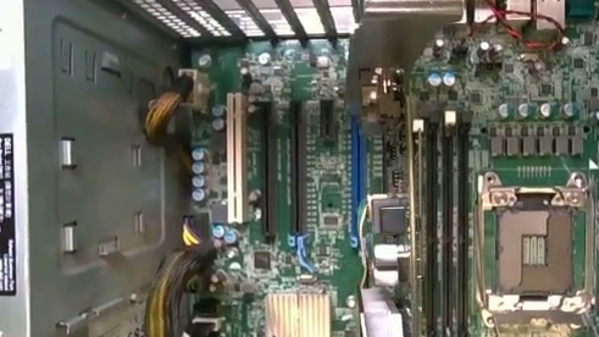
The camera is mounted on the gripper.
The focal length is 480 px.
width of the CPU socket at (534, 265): 7.3cm
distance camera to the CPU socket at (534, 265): 31.5cm
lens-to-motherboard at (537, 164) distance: 31.5cm
